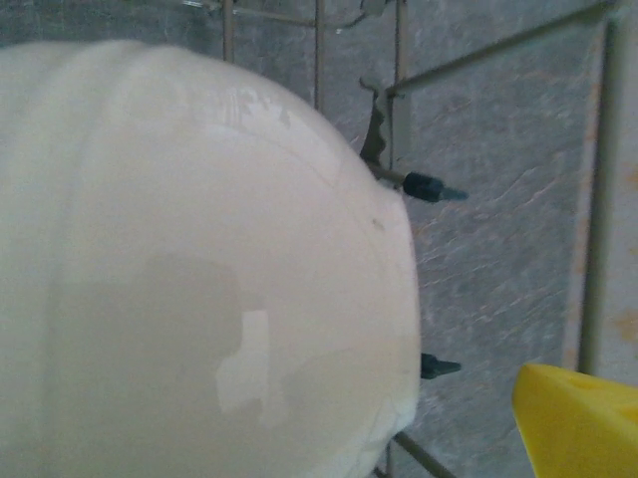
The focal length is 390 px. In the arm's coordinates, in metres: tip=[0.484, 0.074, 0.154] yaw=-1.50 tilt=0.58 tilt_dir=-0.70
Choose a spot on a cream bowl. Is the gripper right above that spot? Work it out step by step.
Cream bowl: at (199, 269)
Spot straight below the gripper: (324, 382)
Offset right in the image: about -0.030 m
Offset up in the image: about 0.030 m
Image right, in the arm's axes = (cos(yaw), sin(yaw)) = (cos(-1.50), sin(-1.50)) = (0.071, -0.997)
Image up, in the arm's axes = (-sin(yaw), cos(yaw)) = (0.997, 0.071)
Move = offset right * image right + offset up * image up = -0.030 * (0.071, -0.997) + 0.030 * (0.997, 0.071) = (0.028, 0.032) m
Target = tip + move = (0.484, 0.074) + (0.028, 0.032) = (0.512, 0.106) m
Distance to move = sqrt(0.028^2 + 0.032^2) = 0.043 m
Lined up (within 0.02 m)? 0.043 >= 0.02, so no
